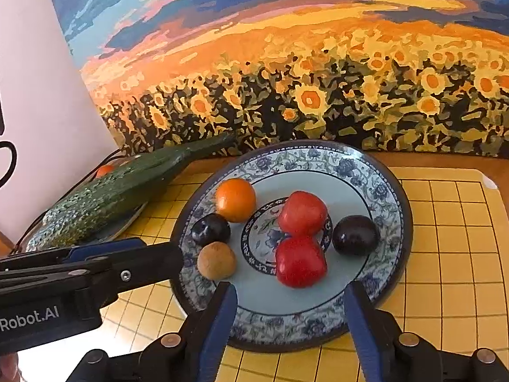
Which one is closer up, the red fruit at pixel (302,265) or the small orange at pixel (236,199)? the red fruit
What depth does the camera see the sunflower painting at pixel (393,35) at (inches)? about 6 inches
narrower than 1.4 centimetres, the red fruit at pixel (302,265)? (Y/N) N
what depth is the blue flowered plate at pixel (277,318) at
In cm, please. about 16 centimetres
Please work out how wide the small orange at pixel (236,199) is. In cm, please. about 3 centimetres
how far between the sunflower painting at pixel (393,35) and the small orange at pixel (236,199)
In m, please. about 0.17 metres
